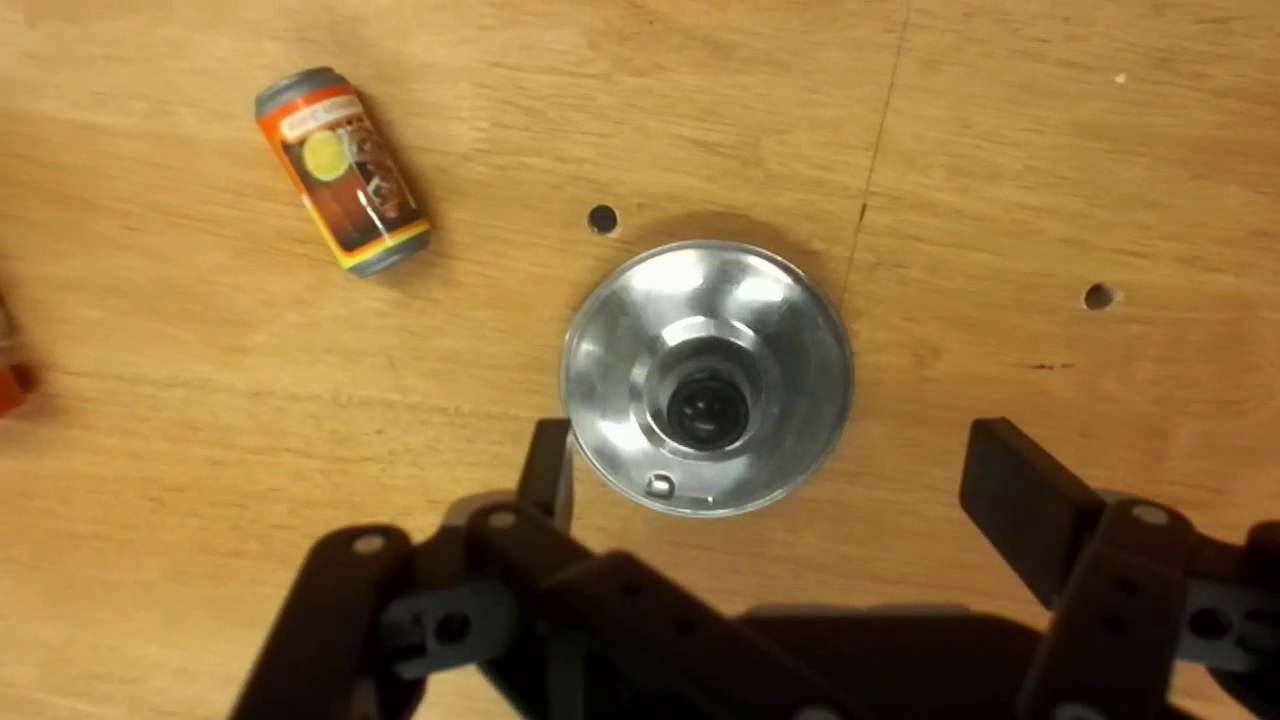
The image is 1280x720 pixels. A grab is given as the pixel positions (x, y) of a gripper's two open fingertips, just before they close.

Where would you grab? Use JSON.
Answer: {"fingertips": [[297, 207], [429, 138]]}

